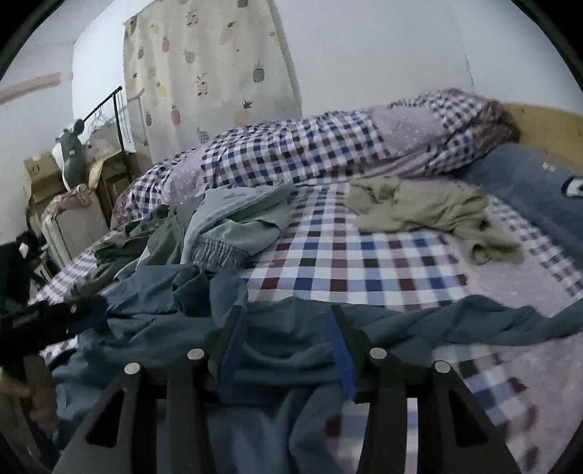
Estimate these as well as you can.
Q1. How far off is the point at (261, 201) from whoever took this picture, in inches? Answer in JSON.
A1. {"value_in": 18.7}

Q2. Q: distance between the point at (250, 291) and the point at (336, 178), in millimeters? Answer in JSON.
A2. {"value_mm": 530}

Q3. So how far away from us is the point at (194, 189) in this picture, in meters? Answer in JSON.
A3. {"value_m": 0.773}

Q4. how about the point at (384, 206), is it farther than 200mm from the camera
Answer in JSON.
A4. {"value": true}

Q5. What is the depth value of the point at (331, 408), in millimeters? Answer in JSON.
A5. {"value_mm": 133}

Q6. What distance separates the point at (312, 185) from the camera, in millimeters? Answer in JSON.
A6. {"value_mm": 715}

